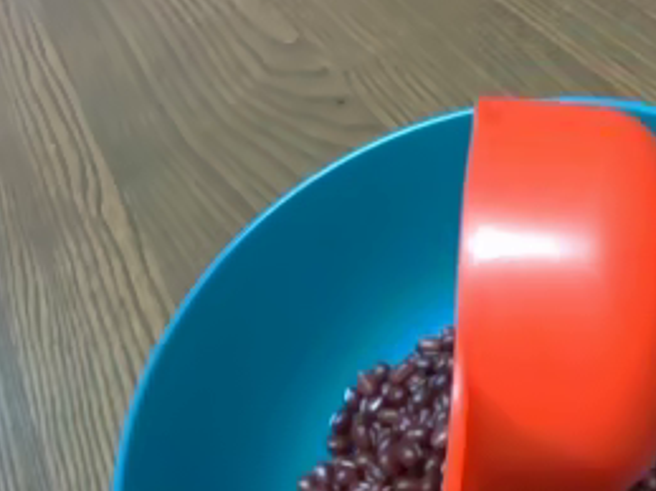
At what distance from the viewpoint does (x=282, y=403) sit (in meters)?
0.230

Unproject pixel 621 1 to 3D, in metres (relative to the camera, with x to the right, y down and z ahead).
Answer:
(0.140, -0.117, 0.384)

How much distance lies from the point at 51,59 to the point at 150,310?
0.244 metres

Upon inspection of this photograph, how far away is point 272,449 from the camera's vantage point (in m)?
0.225

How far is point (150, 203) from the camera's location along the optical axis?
0.420 m

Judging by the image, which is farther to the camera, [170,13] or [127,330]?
[170,13]

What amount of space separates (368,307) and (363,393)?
25 mm

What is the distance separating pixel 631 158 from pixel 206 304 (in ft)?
0.432

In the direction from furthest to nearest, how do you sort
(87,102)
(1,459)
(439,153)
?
(87,102)
(1,459)
(439,153)

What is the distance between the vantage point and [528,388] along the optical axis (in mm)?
98

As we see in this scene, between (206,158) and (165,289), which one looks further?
(206,158)

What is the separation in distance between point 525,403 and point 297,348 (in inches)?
5.46

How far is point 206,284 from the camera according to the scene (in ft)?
0.702

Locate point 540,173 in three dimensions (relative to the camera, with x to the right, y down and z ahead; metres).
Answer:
(0.027, -0.009, 0.103)

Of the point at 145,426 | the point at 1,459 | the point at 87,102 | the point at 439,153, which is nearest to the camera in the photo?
the point at 145,426

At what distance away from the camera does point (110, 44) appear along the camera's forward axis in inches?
21.05

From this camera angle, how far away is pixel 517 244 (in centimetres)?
9.9

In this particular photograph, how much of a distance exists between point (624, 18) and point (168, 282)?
240 millimetres

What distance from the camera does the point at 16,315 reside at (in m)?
0.406

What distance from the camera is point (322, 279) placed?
23.3 centimetres

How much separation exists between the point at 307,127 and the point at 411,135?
196mm

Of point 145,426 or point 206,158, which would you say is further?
point 206,158

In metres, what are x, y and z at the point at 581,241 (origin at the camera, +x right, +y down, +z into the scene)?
(0.031, -0.001, 0.098)
